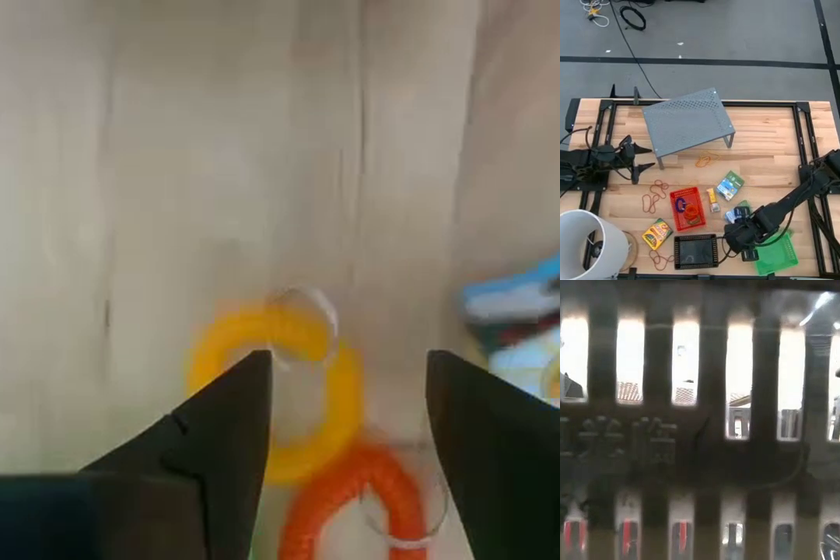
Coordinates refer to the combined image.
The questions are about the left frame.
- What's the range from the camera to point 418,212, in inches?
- The depth is 5.2 in.
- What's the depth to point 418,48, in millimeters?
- Roughly 128 mm from the viewpoint.
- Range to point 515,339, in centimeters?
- Point 515,339 sits about 10.8 cm away.
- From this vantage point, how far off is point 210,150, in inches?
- It's roughly 5.5 in from the lens.
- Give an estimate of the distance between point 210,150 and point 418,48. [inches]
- ~2.4 in
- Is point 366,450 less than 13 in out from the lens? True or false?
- true
